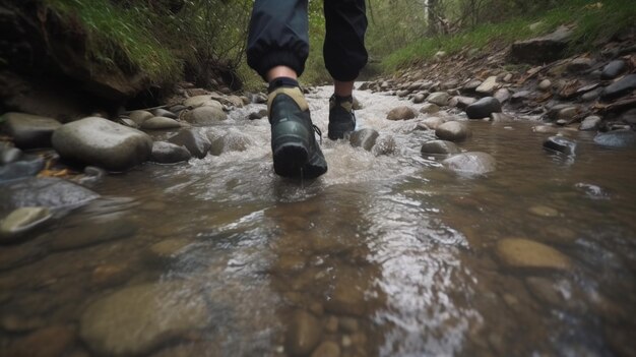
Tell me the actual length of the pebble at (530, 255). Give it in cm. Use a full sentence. The overall length of the pebble at (530, 255) works out to 9.8 cm.
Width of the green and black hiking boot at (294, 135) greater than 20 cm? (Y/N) N
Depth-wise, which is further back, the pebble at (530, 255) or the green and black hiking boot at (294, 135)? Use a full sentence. Depth comparison of the pebble at (530, 255) and the green and black hiking boot at (294, 135): the farther is the green and black hiking boot.
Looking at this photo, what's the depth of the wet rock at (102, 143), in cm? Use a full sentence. The distance from the camera to the wet rock at (102, 143) is 90.6 cm.
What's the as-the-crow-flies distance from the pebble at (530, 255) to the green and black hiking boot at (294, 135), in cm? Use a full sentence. The pebble at (530, 255) and the green and black hiking boot at (294, 135) sit about 40.5 cm from each other.
